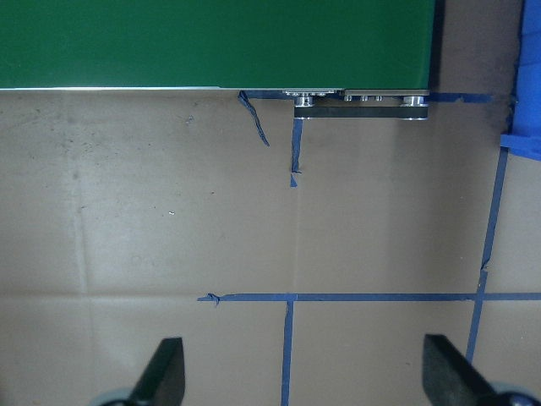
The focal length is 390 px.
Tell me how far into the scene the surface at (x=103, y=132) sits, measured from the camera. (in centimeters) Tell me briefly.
The estimated depth of the surface at (x=103, y=132) from the camera is 42.8 centimeters.
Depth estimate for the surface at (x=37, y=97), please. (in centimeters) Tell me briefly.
Along the camera's viewing axis, the surface at (x=37, y=97) is 41.7 centimeters out.
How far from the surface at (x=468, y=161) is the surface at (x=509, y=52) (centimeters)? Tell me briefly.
Measured in 3D, the distance from the surface at (x=509, y=52) to the surface at (x=468, y=161) is 12.3 centimeters.
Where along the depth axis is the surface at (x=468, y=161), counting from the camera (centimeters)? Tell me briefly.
The distance between the lens and the surface at (x=468, y=161) is 45.0 centimeters.
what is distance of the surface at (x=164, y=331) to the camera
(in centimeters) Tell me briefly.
Relative to the camera, the surface at (x=164, y=331) sits at a depth of 48.8 centimeters.
